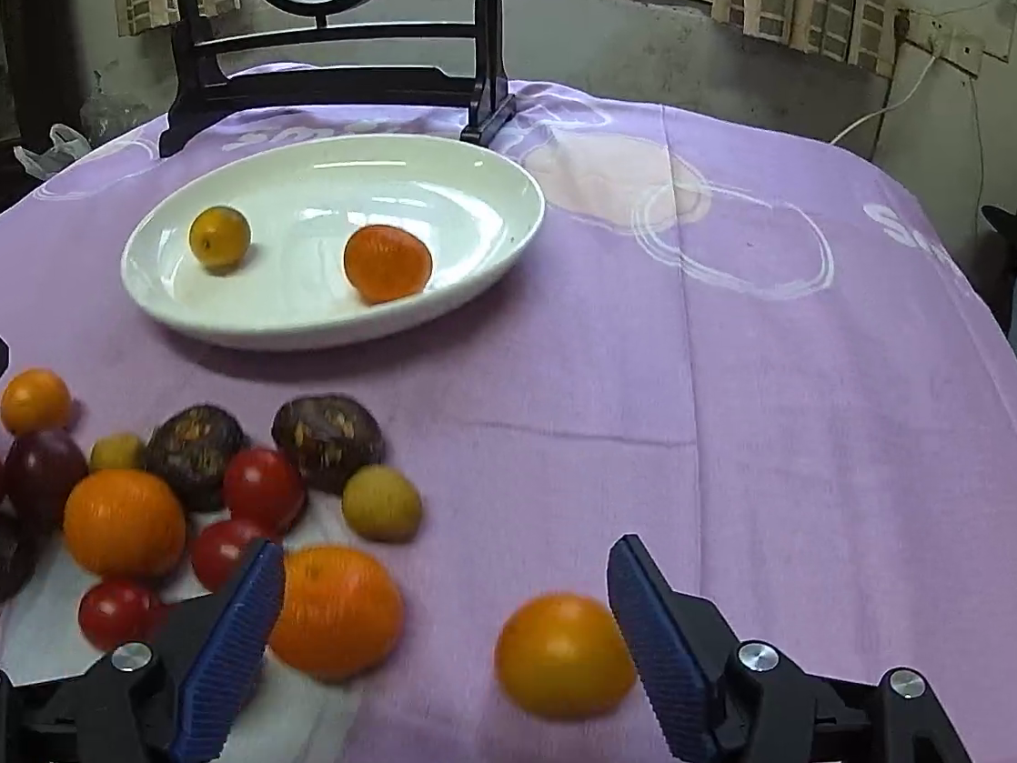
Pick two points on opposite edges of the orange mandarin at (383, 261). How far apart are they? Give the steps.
Physical span ≈ 4.2 cm
Edge pixels: (345, 272), (429, 250)
Span in the image = √((429 − 345)² + (272 − 250)²) = 87 px
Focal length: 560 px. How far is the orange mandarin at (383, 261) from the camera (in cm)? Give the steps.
Distance from the camera = focal length × physical span ÷ span in the image = 560 × 4.2 ÷ 87 = 27.0 cm
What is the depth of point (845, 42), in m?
0.593
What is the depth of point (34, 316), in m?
0.301
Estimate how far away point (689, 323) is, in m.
0.274
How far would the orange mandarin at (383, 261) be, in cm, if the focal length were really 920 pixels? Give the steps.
Distance from the camera = focal length × physical span ÷ span in the image = 920 × 4.2 ÷ 87 = 44.4 cm
